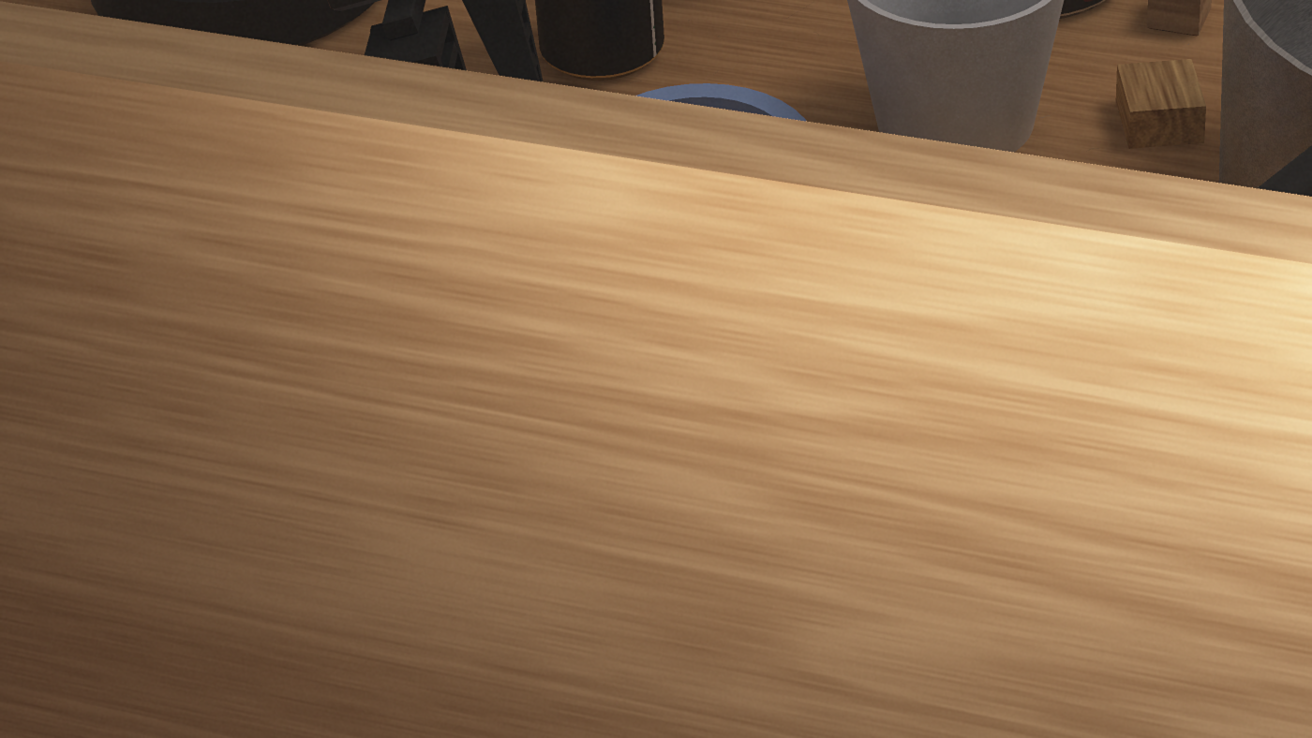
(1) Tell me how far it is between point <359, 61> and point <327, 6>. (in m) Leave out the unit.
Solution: 0.778
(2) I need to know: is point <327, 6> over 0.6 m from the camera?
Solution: Yep
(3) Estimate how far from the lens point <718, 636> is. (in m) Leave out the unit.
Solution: 0.712
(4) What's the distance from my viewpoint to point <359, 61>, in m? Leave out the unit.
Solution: 0.670
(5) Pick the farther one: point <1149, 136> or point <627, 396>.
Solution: point <1149, 136>
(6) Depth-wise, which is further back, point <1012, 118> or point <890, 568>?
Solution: point <1012, 118>
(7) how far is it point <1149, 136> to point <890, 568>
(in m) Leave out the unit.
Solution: 0.697
